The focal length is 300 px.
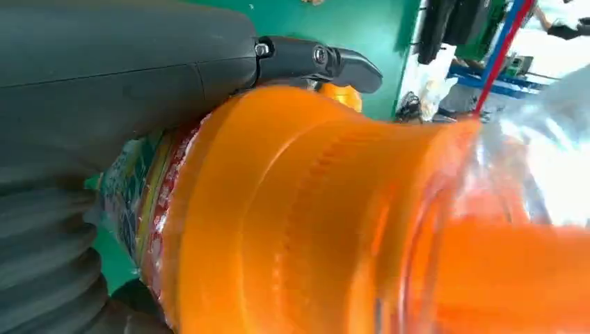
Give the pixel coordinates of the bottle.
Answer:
(335,223)

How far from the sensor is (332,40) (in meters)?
0.456

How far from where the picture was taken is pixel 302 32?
0.392 meters
